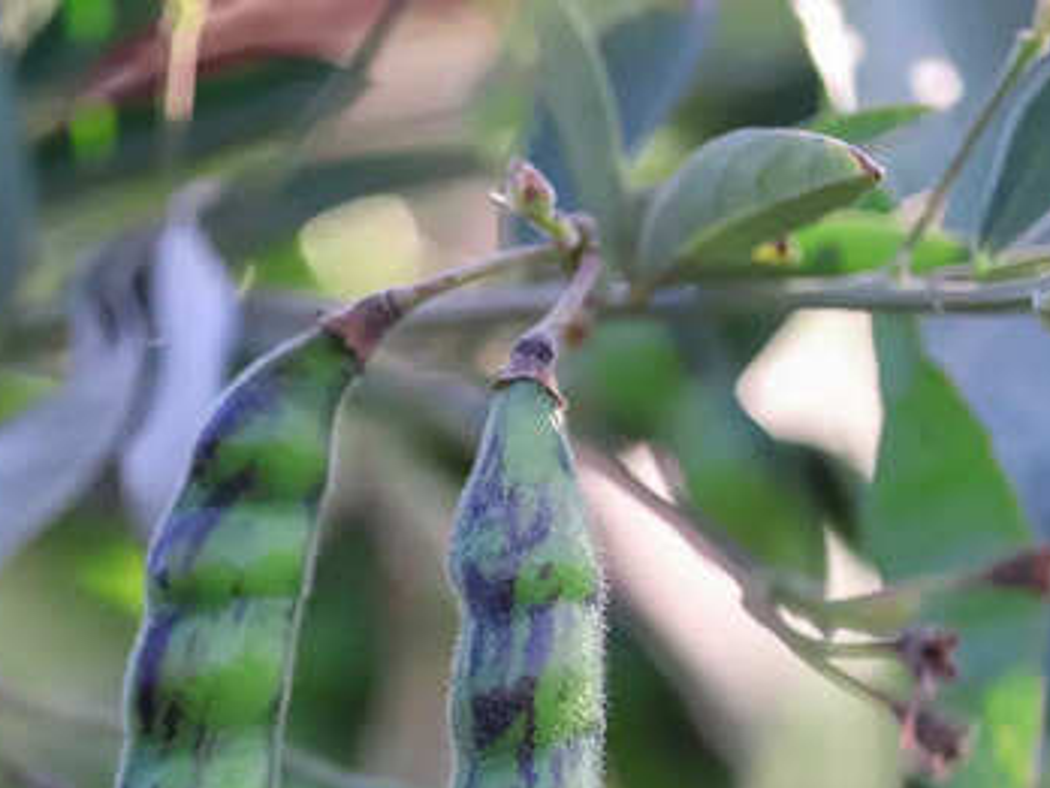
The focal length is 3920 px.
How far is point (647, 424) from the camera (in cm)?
39.9
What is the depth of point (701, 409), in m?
0.392
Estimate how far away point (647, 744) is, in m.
0.435
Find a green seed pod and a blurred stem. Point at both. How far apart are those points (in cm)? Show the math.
Green seed pod: at (523, 744), depth ~ 26.5 cm
Blurred stem: at (973, 140), depth ~ 30.2 cm
Difference in the image plane ~ 5.8 cm
Depth difference = 30.2 - 26.5 = 3.7 cm
Straight-line distance = sqrt(difference in the image plane**2 + depth difference**2) = sqrt(5.8**2 + 3.7**2) = 6.9 cm
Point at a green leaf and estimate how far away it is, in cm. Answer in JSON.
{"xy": [960, 535], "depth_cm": 34.6}
